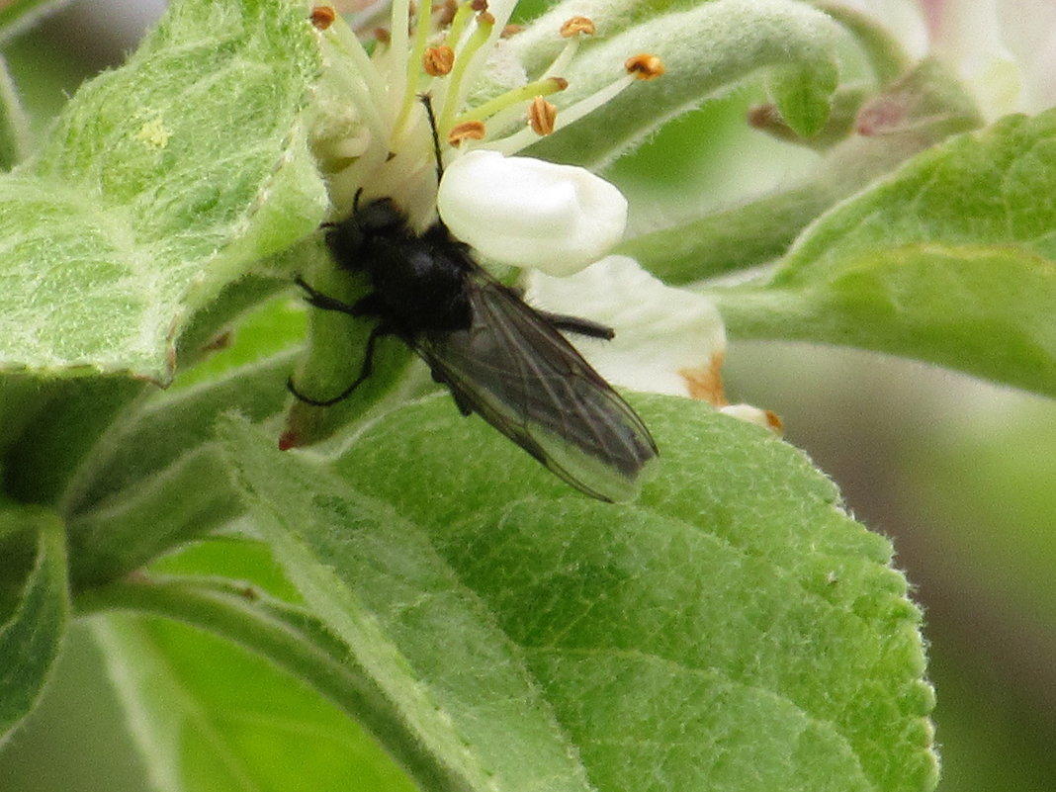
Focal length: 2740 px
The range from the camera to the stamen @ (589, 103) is 80 mm.
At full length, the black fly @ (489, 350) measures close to 11 mm.
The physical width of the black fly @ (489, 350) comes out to 3 mm.
